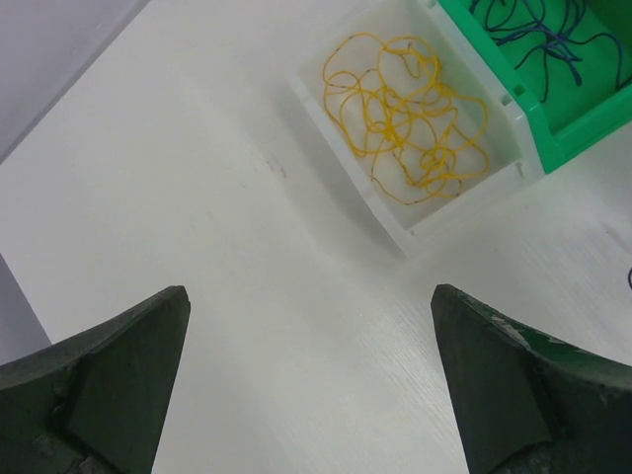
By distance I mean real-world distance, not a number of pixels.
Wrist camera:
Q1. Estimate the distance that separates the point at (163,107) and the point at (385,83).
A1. Around 23.9 cm

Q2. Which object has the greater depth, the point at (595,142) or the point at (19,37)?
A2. The point at (19,37)

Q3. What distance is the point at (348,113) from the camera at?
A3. Around 39.1 cm

